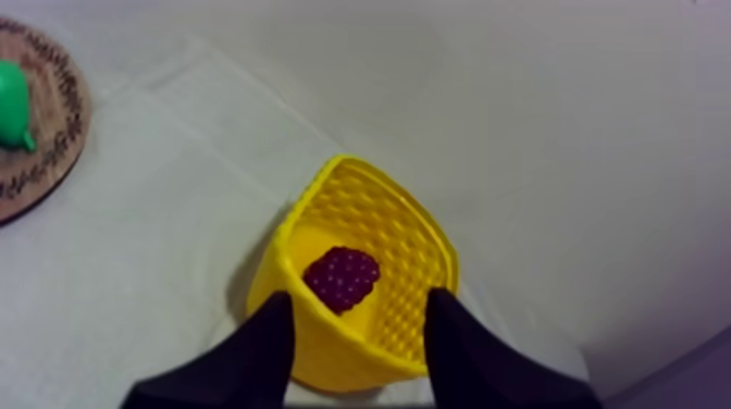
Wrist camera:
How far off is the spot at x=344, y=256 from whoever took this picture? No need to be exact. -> Approx. 41 cm.
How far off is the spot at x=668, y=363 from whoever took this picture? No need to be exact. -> Approx. 78 cm.
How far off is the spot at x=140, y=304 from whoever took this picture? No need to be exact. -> Approx. 29 cm.
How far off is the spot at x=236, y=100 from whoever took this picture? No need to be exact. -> Approx. 53 cm.
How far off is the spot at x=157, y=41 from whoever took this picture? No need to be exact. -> Approx. 49 cm.
